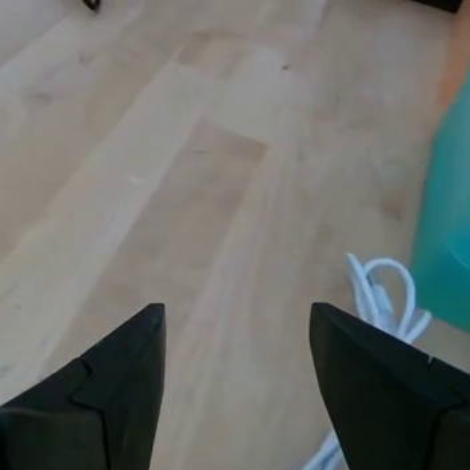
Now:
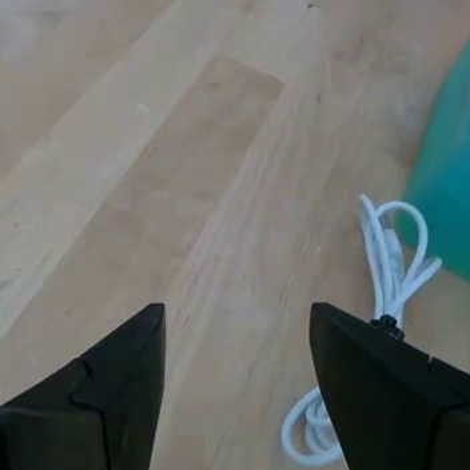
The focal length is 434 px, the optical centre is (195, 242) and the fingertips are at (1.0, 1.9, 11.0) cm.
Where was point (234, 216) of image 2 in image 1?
[227, 282]
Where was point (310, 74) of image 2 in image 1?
[291, 134]
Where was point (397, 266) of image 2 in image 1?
[388, 322]
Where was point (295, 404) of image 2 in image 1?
out of view
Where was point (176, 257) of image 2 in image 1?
[173, 326]
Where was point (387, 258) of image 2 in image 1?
[378, 314]
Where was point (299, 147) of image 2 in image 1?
[286, 208]
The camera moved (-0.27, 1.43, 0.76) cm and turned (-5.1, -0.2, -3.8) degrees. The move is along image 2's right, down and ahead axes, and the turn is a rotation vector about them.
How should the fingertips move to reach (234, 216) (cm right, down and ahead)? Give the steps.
In image 1: (227, 282)
Lens distortion: small
Corrected for the turn = (227, 282) rotated by (5.1, 0.2, 3.8) degrees = (227, 245)
Disparity in y = 245 − 216 = 29 px
Pixels from centre = 245 − 242 = 3 px
Depth = (focal length × move down − pixels from centre × move ahead) / disparity = (434 × 1.43 − 3 × 0.76) / 29 = (620.62 − 2.28) / 29 = 618.34 / 29 = 21.3 cm
Right of the camera = (x − centre x) × depth / focal length = (234 − 195) × 21.3 / 434 = 1.9 cm
Down from the camera = (y − centre y) × depth / focal length = (216 − 242) × 21.3 / 434 = -1.3 cm
From the fingertips = (right, down, depth) − fingertips = (1.9, -1.3, 21.3) − (1.0, 1.9, 11.0) = (0.9, -3.2, 10.3) cm
Between the fingers? no
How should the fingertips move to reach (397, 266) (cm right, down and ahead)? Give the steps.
In image 1: (388, 322)
Lens distortion: small
Corrected for the turn = (388, 322) rotated by (5.1, 0.2, 3.8) degrees = (383, 295)
Disparity in y = 295 − 266 = 29 px
Pixels from centre = 295 − 242 = 53 px
Depth = (focal length × move down − pixels from centre × move ahead) / disparity = (434 × 1.43 − 53 × 0.76) / 29 = (620.62 − 40.28) / 29 = 580.34 / 29 = 20.0 cm
Right of the camera = (x − centre x) × depth / focal length = (397 − 195) × 20.0 / 434 = 9.3 cm
Down from the camera = (y − centre y) × depth / focal length = (266 − 242) × 20.0 / 434 = 1.1 cm
From the fingertips = (right, down, depth) − fingertips = (9.3, 1.1, 20.0) − (1.0, 1.9, 11.0) = (8.3, -0.8, 9.0) cm
Between the fingers? no
